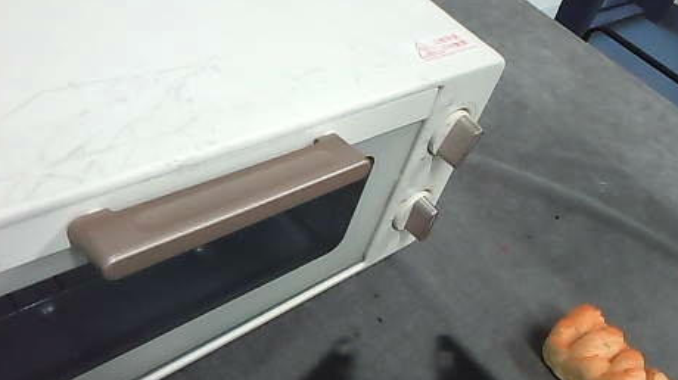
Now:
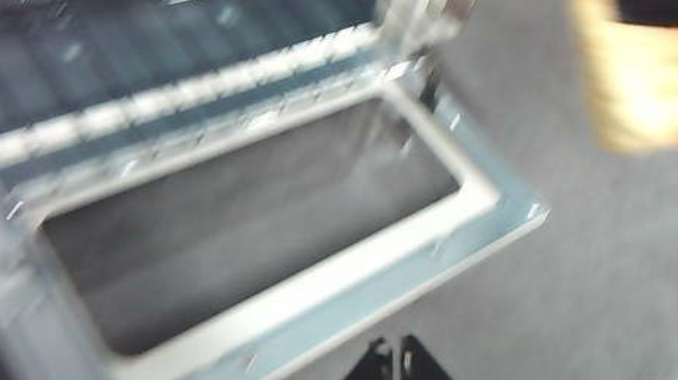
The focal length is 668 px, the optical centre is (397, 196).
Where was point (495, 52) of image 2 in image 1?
[451, 250]
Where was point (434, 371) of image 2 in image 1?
on the gripper
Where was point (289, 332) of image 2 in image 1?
out of view
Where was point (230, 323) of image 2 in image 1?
out of view
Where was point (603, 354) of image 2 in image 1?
out of view
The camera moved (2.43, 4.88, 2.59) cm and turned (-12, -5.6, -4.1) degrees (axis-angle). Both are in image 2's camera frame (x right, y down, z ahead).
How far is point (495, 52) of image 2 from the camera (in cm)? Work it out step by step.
Match in image 1: (451, 250)
Lens distortion: small
With the camera's turn undone = (451, 250) rotated by (12, 5.6, 4.1) degrees = (519, 115)
Shift in y = 115 - 52 = 63 px
Pixels from centre = 115 - 196 = -81 px
Depth = (focal length * move down - pixels from centre * move ahead) / shift = (668 * 4.88 - (-81) * 2.59) / 63 = (3259.84 - (-209.79)) / 63 = 3469.63 / 63 = 55.1 cm
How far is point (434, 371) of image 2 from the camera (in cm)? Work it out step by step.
Match in image 1: it moves with the camera, so can't triangulate
Estimated depth ≈ 10.4 cm
